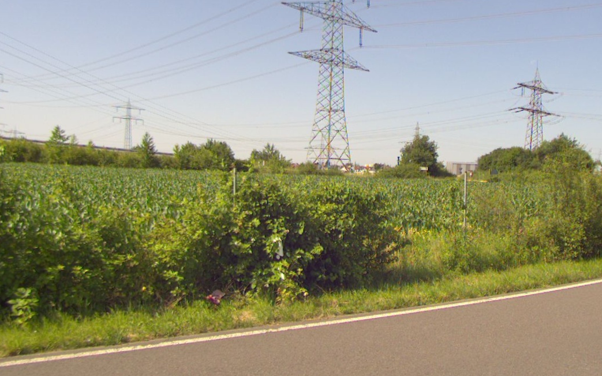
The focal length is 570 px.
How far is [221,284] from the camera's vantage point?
27.9ft

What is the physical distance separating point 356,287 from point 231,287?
196 centimetres

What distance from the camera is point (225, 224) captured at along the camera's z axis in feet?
26.6

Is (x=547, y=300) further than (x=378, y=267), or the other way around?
(x=378, y=267)

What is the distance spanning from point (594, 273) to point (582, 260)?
1.13 m

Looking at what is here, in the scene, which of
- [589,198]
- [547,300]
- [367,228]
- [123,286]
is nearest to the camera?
[123,286]

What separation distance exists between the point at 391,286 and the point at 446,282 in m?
0.92

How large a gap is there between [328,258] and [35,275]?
4193mm

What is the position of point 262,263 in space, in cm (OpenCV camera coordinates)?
(-54, 106, 824)

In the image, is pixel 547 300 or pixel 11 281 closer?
pixel 11 281

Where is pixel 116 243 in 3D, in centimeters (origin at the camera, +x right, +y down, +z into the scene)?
(-245, 71, 768)

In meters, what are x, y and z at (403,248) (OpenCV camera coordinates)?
(2.02, 1.15, 11.06)

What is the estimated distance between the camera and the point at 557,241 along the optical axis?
43.4 feet

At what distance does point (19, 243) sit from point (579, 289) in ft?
27.4

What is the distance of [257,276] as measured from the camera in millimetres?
7925

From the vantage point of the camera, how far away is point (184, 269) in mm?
7893

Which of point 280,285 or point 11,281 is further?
point 280,285

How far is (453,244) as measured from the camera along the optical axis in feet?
37.4

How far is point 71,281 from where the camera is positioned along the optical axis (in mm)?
7338

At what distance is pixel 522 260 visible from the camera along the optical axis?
12236mm

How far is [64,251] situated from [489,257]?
8.11m

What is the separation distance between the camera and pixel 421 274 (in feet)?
33.7

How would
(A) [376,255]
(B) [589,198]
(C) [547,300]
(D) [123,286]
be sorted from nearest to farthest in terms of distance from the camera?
(D) [123,286] < (C) [547,300] < (A) [376,255] < (B) [589,198]
